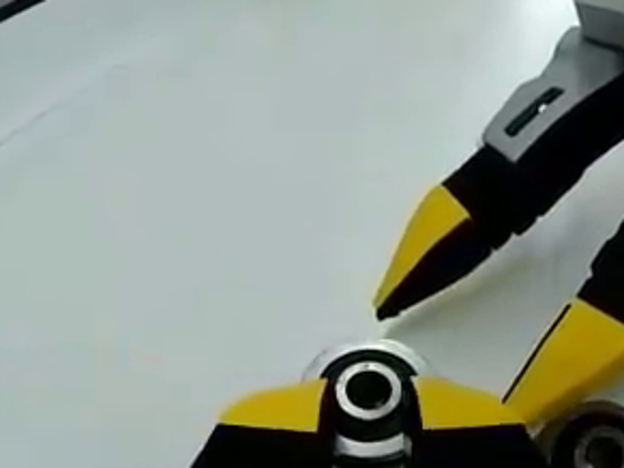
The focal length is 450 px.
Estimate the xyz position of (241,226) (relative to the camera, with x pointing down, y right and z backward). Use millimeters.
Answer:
(-3, -34, -214)

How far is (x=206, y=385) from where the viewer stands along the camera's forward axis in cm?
15.7

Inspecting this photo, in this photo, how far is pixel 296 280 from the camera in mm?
187

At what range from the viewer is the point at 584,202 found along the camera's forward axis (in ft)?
0.643

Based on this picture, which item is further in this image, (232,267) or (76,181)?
(76,181)

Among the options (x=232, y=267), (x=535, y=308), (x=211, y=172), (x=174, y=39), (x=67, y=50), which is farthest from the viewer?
(x=67, y=50)

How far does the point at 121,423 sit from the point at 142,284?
6.6cm

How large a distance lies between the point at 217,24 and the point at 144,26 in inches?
4.28

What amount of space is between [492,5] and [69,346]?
492mm

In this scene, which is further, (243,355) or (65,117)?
(65,117)

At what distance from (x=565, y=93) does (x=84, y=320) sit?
0.700 ft

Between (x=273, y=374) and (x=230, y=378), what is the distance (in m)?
0.016

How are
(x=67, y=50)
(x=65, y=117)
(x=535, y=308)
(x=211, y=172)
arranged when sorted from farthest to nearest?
1. (x=67, y=50)
2. (x=65, y=117)
3. (x=211, y=172)
4. (x=535, y=308)

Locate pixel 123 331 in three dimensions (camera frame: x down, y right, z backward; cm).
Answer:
(4.2, -8.0, -17.7)

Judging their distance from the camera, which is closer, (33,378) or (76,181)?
(33,378)

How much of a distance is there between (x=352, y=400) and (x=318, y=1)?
1.498 feet

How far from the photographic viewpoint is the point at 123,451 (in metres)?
0.139

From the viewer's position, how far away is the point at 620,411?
0.351 feet

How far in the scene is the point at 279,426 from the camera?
0.304ft

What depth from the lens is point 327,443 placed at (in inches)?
3.61

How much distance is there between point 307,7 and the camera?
0.447m

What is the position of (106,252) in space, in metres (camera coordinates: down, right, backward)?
(0.012, -0.103, -0.211)

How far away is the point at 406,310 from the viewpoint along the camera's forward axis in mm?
170
